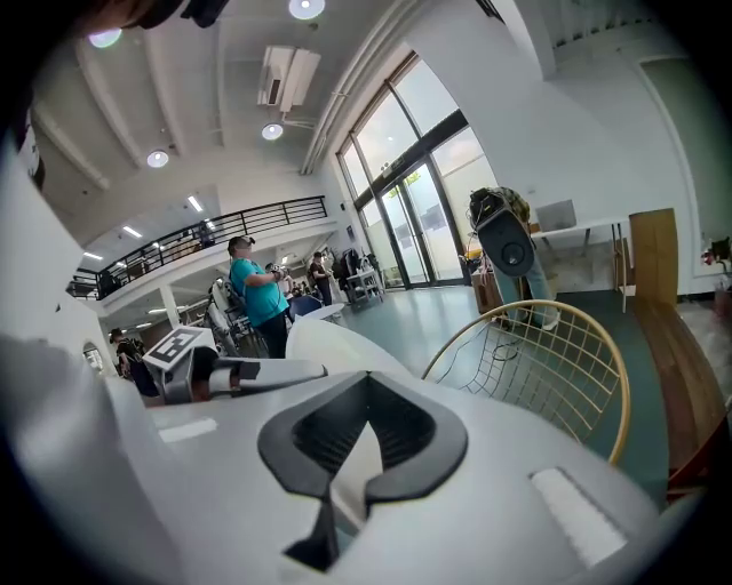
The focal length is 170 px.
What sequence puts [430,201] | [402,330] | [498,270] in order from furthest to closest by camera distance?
1. [430,201]
2. [402,330]
3. [498,270]

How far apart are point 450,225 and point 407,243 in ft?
3.63

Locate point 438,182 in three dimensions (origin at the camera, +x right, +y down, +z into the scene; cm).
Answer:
(116.5, -182.8, 253.3)

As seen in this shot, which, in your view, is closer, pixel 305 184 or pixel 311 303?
pixel 311 303

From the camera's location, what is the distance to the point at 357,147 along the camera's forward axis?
11.987 feet

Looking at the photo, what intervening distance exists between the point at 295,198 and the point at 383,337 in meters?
5.17

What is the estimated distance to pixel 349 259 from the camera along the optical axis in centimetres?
457.5

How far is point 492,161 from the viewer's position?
5.188ft

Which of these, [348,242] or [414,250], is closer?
[414,250]

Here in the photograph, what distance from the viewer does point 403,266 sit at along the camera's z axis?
3.96 metres

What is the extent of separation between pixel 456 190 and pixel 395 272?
2.35m

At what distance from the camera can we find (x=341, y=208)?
4707 millimetres

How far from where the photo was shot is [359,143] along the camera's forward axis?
3.63 m

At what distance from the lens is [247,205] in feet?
13.62

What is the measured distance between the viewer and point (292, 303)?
209.7 cm

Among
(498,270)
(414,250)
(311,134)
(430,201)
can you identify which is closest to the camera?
(498,270)

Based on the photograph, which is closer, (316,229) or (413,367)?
(413,367)

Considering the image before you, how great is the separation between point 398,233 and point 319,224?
2.75 m

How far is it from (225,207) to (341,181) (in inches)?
134.61

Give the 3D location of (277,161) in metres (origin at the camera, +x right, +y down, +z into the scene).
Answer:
(-2.976, -4.184, 4.471)

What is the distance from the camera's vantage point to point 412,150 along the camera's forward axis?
260.5 centimetres

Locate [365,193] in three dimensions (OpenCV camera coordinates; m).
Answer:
(-0.099, -2.457, 4.055)

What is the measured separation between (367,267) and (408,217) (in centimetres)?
151.3
